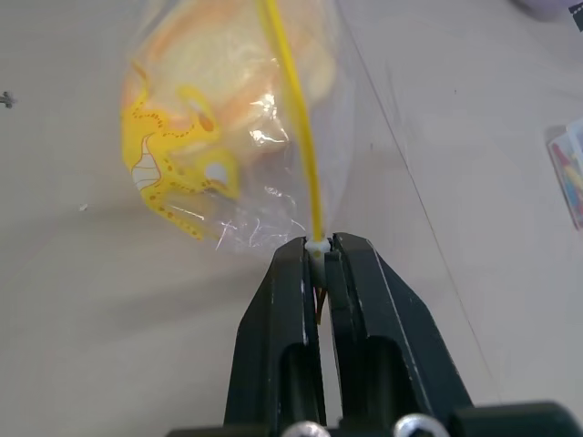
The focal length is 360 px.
what is distance of pixel (x=236, y=355) to the camera
(Unit: cm) Round it. Reply in plain English.
The camera sees pixel (x=236, y=355) at a depth of 6cm.
Please determine whether pixel (x=156, y=393) is closer to the camera than pixel (x=496, y=363).
yes
Along the viewing direction, how far away is pixel (x=182, y=318)? (Unit: cm) Round it. Reply in plain English.
Relative to the camera, pixel (x=182, y=318) sits at a depth of 15cm.
Where along the depth axis is pixel (x=485, y=235), counting from the camera? (Unit: cm) Round it. Reply in plain English.
From the lens, pixel (x=485, y=235) is about 25cm away.
How far from the camera would you say pixel (x=528, y=157) is? (Unit: cm) Round it. Reply in plain English.
Relative to the camera, pixel (x=528, y=157) sits at a depth of 31cm.
Please report the distance between the lens and pixel (x=439, y=269). (Unit: cm) Round it. Reply in plain English.
The distance between the lens and pixel (x=439, y=269) is 22cm.
Now find how far pixel (x=528, y=157) is from pixel (x=485, y=235). (Unit: cm) Round it. Reply in plain English.
A straight line from pixel (x=485, y=235) to pixel (x=528, y=157) would be 11cm long.
